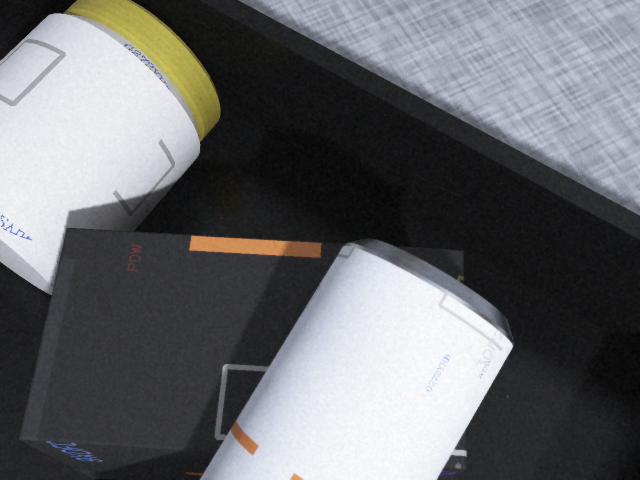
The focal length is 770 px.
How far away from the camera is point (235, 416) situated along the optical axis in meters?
0.224

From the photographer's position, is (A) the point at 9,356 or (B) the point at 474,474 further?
(A) the point at 9,356

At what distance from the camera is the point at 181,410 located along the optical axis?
0.225 m

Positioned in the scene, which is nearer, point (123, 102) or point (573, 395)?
point (123, 102)

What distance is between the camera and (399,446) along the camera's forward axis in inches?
7.22

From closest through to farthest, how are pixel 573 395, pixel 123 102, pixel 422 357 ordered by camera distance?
pixel 422 357 < pixel 123 102 < pixel 573 395

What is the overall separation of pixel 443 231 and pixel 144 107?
0.441 ft

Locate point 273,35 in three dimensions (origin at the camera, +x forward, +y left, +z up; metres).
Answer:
(0.292, 0.018, 0.077)

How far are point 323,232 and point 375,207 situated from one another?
26 millimetres

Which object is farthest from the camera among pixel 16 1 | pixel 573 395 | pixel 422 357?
pixel 16 1

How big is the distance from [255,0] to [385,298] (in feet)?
0.833

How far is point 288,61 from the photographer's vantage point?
0.296 m

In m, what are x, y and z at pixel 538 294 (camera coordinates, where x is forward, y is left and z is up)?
(0.323, -0.091, -0.023)

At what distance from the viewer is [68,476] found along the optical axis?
0.293m

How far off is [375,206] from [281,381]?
0.160m

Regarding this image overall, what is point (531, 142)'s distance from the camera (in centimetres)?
35.9

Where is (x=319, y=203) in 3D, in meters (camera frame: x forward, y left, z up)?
(0.342, 0.000, 0.016)

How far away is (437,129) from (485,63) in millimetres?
121

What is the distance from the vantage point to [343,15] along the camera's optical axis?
391 mm

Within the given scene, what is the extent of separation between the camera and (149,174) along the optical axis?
292 millimetres

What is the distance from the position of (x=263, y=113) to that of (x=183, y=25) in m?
0.051

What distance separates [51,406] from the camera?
226mm
